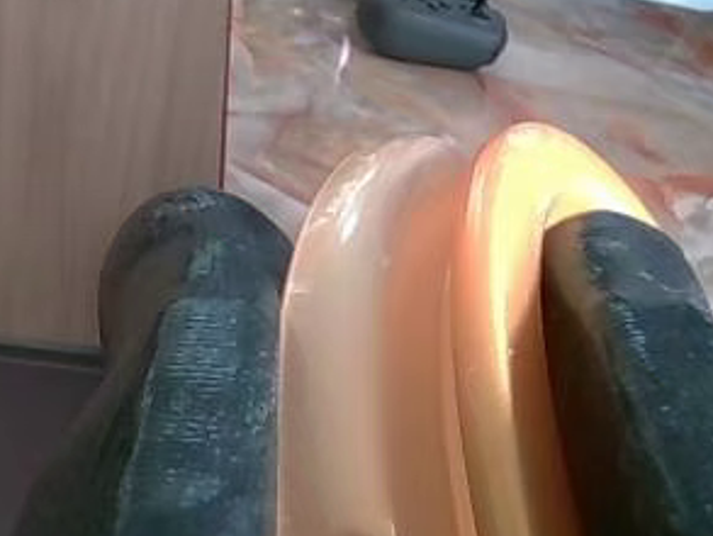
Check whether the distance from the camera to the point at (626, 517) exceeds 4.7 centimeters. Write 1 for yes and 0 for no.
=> 1
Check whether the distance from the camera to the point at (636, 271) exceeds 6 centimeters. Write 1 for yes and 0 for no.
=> 1
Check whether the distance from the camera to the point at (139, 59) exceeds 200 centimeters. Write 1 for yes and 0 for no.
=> 0
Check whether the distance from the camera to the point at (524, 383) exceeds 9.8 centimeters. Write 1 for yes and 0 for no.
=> 0
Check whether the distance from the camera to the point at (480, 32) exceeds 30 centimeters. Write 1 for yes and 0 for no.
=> 1
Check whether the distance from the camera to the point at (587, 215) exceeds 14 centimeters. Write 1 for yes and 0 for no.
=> 0
